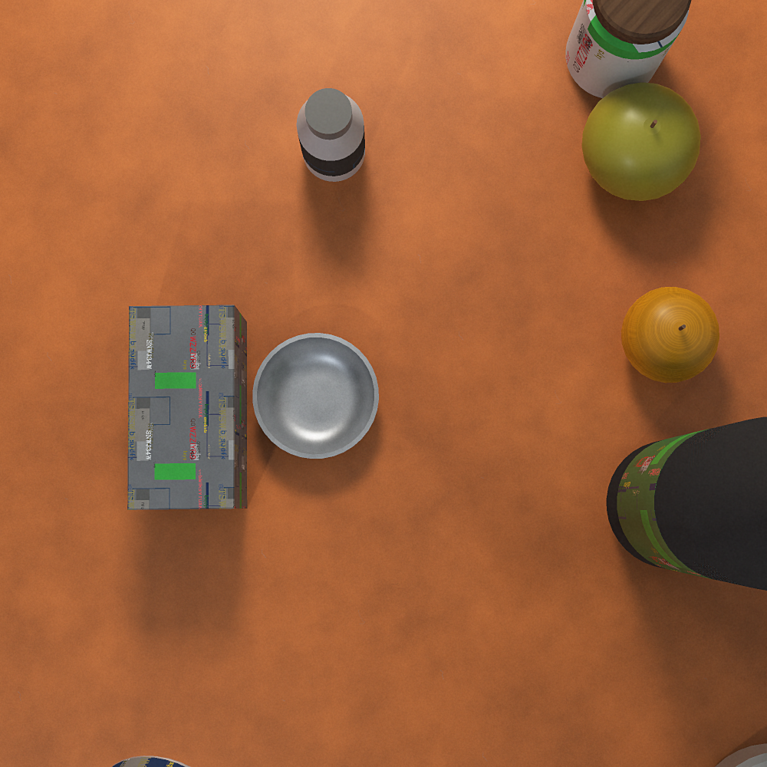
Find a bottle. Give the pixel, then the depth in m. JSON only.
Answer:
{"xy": [331, 135], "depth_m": 0.809}

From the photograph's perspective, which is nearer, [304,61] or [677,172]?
[677,172]

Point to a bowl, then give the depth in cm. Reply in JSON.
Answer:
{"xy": [315, 396], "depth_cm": 87.6}

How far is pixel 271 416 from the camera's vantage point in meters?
0.868

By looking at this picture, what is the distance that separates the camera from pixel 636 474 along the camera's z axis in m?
0.787

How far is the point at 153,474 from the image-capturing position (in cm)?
79.9

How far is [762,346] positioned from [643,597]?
0.635 feet

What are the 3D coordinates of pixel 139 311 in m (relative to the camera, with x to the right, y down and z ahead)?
(-0.155, -0.046, 0.809)

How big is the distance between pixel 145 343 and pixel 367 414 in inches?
6.25

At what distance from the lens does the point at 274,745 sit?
85.8 centimetres

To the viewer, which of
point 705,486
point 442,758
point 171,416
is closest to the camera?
point 705,486

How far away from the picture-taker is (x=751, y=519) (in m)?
0.603

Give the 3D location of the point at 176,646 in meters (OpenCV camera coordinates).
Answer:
(-0.141, 0.179, 0.864)

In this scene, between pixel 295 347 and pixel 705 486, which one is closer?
pixel 705 486

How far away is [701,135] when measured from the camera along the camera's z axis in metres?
0.898

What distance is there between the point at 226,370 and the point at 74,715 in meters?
0.264

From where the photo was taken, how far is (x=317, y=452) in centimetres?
85.9

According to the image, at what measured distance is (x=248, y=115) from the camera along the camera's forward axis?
900mm

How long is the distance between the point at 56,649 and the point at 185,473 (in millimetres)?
171
